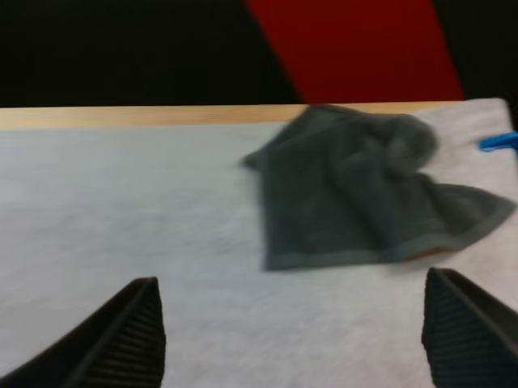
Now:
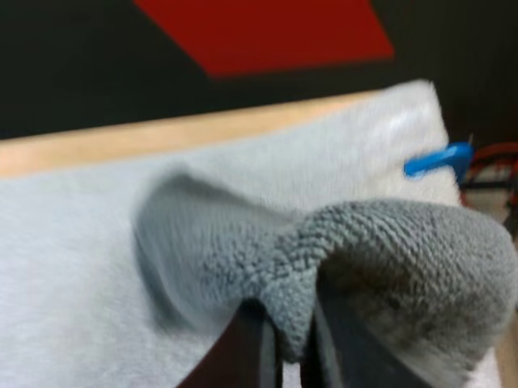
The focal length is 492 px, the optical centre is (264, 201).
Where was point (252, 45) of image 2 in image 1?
[360, 77]
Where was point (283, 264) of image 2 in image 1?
moved
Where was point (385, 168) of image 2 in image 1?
[464, 144]
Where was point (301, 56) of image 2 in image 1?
[397, 91]
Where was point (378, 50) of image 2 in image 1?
[461, 93]
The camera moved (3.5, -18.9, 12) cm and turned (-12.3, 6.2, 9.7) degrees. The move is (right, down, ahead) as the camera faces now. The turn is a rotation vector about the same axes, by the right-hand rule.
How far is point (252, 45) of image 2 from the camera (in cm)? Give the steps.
Match in image 1: (360, 77)
Lens distortion: small
Corrected for the turn = (360, 77) rotated by (12.3, -6.2, -9.7) degrees = (278, -52)
Shift in y = -52 - 45 = -97 px
Pixels from centre = -52 - 201 = -253 px
Depth = (focal length * move down - pixels from centre * move ahead) / shift = (492 * (-18.9) - (-253) * 12) / (-97) = (-9298.8 - (-3036)) / (-97) = -6262.8 / (-97) = 64.6 cm
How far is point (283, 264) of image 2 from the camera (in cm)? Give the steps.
Match in image 1: it moved, so can't triangulate
Depth: about 10.4 cm
